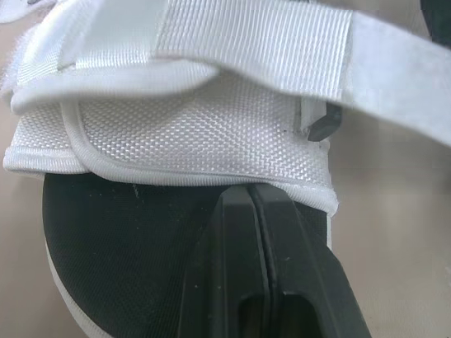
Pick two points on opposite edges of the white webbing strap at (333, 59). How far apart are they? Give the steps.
True size ≈ 2.2 cm
Edge pixels: (320, 98), (350, 11)
Size in pixels = sqrt((350 - 320)^2 + (98 - 11)^2) = 92 px
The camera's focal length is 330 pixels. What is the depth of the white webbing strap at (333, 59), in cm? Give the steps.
Depth = focal length * true size / size in pixels = 330 * 2.2 / 92 = 7.9 cm
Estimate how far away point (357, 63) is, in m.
0.076
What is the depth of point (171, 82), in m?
0.085
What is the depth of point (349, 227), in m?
0.112
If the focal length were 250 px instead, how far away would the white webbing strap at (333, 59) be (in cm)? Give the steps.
Depth = focal length * true size / size in pixels = 250 * 2.2 / 92 = 6.0 cm
